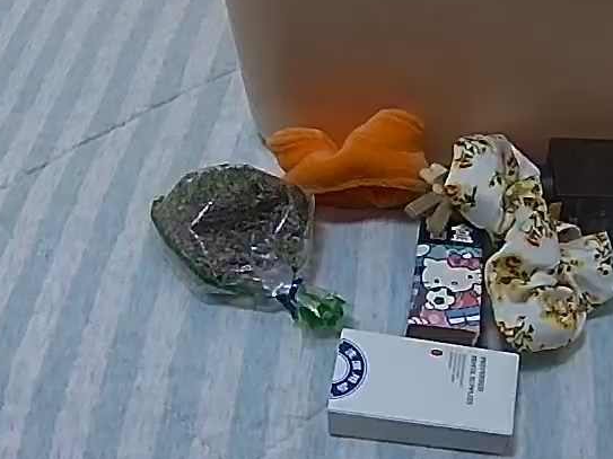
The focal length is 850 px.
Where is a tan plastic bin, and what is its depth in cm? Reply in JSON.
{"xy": [557, 46], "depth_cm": 29.4}
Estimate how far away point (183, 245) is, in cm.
30.6
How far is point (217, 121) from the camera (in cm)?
38.2
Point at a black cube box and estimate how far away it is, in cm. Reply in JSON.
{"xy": [602, 187], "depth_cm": 31.2}
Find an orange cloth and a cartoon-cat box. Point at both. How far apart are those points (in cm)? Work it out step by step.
Orange cloth: pixel (353, 153), depth ~ 31.3 cm
Cartoon-cat box: pixel (449, 289), depth ~ 28.6 cm
Offset in the image plane ~ 6.1 cm
Depth offset = 31.3 - 28.6 = 2.7 cm
Straight-line distance = sqrt(offset in the image plane**2 + depth offset**2) = sqrt(6.1**2 + 2.7**2) = 6.7 cm
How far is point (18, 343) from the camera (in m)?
0.30
